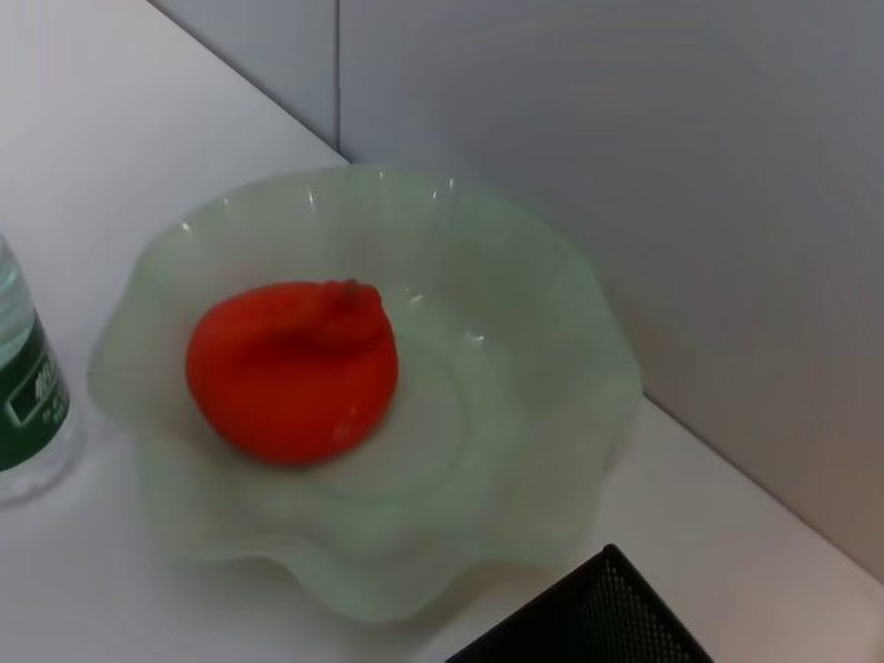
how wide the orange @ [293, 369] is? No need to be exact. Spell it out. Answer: nine centimetres
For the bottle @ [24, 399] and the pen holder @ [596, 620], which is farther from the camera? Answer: the bottle
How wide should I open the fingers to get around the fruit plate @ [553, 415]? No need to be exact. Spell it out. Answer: twenty-one centimetres
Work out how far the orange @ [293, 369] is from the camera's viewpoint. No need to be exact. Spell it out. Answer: thirty-four centimetres
